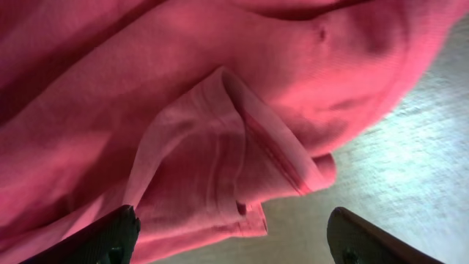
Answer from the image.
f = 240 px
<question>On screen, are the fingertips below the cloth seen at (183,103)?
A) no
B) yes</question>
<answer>B)</answer>
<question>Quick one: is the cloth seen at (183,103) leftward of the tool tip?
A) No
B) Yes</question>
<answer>B)</answer>
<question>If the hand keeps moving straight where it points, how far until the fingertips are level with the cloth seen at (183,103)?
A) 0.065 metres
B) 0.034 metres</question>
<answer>B)</answer>
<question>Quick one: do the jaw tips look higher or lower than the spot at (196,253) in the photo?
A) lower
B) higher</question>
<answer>B)</answer>
